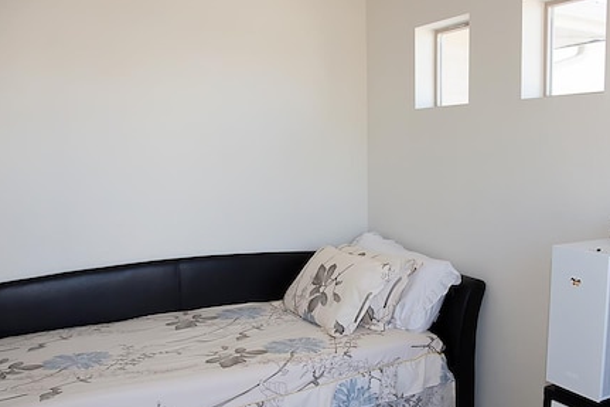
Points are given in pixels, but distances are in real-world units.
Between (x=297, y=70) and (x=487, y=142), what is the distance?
4.15 ft

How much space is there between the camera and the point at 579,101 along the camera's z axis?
2360 mm

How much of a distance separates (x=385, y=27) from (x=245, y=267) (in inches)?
62.2

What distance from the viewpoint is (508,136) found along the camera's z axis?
8.82 ft

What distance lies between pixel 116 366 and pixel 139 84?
146 cm

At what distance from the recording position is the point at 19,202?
2.97m

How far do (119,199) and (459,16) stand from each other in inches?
75.3

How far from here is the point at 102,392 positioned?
2157 millimetres

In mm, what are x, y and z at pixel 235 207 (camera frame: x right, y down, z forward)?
(-381, 27, 3441)

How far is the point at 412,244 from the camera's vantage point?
3.34 metres

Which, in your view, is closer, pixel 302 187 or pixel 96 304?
pixel 96 304

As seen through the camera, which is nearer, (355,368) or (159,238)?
(355,368)

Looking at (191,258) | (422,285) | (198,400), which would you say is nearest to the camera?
(198,400)

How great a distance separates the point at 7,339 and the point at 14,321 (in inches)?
4.1

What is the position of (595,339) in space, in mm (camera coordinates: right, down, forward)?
(869, 406, 1737)

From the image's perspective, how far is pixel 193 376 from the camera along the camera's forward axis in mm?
2272

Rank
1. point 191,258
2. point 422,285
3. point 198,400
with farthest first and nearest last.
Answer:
point 191,258
point 422,285
point 198,400

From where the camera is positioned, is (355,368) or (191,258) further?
(191,258)

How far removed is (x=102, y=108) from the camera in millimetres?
3119

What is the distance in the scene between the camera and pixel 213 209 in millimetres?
3380

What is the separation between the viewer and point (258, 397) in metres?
2.30

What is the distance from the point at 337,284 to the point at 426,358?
0.54m

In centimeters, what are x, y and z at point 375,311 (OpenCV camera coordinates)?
(33, 50, 277)
